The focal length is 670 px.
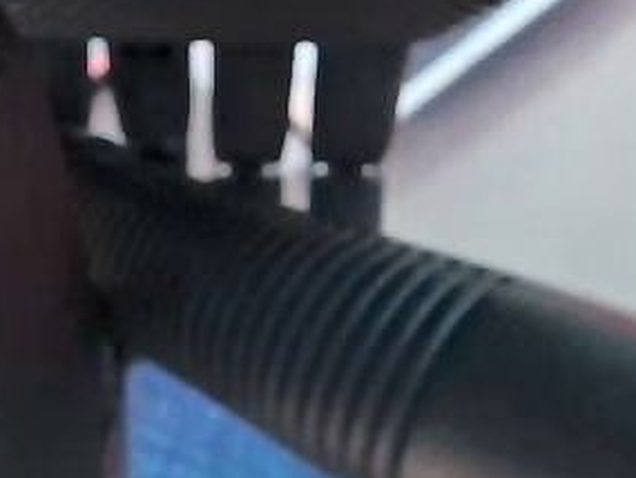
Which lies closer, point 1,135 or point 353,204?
point 1,135

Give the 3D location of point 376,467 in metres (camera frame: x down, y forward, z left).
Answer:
(0.024, 0.072, -0.006)

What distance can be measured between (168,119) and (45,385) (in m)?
0.071

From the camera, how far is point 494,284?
2.97 inches

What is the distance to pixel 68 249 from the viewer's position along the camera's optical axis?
0.071m

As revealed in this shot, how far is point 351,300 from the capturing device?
0.075 meters

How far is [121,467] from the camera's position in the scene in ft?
0.288

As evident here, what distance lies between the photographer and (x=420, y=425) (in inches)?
2.73

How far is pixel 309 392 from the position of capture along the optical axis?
74mm

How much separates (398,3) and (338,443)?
0.045 meters

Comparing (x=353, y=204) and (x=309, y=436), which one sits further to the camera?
(x=353, y=204)

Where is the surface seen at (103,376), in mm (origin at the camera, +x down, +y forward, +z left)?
(17, 80, 26)

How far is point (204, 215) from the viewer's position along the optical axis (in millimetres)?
85

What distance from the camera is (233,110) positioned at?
0.119 metres

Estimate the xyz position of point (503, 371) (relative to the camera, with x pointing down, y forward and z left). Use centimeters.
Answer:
(1.3, 6.9, -1.7)

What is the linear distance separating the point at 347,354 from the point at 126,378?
33 mm

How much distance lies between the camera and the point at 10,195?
60 millimetres

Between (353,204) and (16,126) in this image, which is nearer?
(16,126)

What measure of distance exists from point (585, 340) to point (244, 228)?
0.121 feet

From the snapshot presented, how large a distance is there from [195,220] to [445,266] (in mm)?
30

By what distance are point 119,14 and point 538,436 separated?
5.9 cm
